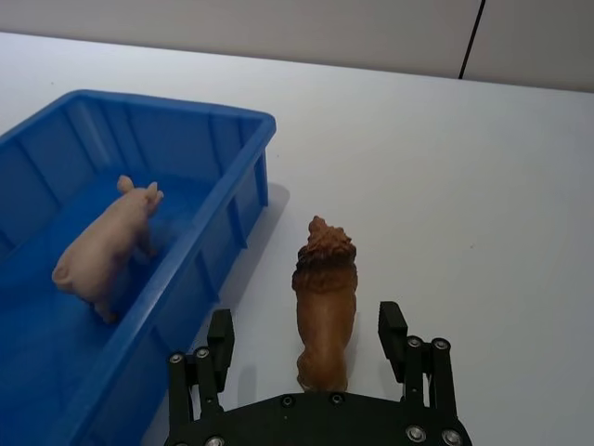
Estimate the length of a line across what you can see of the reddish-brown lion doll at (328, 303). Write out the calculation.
Physical size ≈ 3.0 cm
Opposite edges: (296, 303), (355, 303)
Size in the image = 355 - 296 = 59 px
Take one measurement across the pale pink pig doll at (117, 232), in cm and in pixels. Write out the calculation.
Physical size ≈ 8.1 cm
Opposite edges: (81, 298), (144, 186)
Size in the image = sqrt((144 - 81)^2 + (298 - 186)^2) = 129 px
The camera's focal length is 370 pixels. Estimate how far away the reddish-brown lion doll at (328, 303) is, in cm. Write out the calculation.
Distance = focal length * physical size / size in the image = 370 * 3.0 / 59 = 18.8 cm
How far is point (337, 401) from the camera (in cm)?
11.2
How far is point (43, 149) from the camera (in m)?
0.272
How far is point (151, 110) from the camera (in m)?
0.280
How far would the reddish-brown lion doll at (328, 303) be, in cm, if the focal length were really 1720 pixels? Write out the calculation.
Distance = focal length * physical size / size in the image = 1720 * 3.0 / 59 = 87.5 cm
